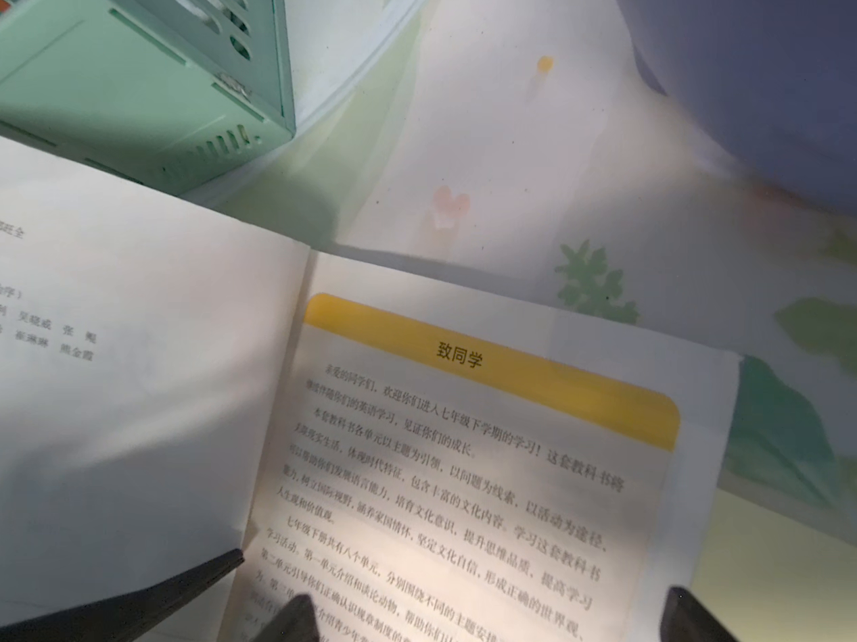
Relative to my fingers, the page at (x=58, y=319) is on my left.
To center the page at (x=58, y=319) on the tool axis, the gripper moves 0.139 meters left and 0.028 meters up.
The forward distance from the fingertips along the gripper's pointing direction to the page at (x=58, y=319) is 0.075 meters.
